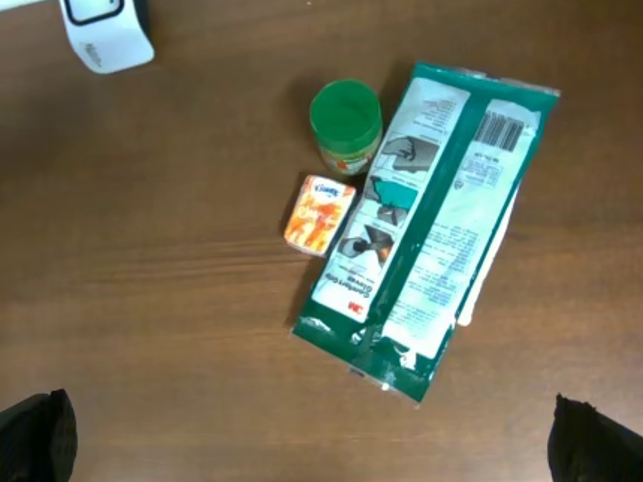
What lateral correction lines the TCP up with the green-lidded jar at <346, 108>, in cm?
right 3.9

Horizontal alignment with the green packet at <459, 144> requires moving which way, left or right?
right

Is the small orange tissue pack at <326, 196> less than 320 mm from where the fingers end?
no

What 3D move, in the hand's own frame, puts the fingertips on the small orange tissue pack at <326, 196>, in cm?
right 2.4, then down 8.8, then forward 40.5

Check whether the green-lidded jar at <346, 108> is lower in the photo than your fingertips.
no

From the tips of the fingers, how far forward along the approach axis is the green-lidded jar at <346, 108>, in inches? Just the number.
15.5

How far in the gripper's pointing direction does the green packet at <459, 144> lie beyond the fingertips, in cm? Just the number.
38.0

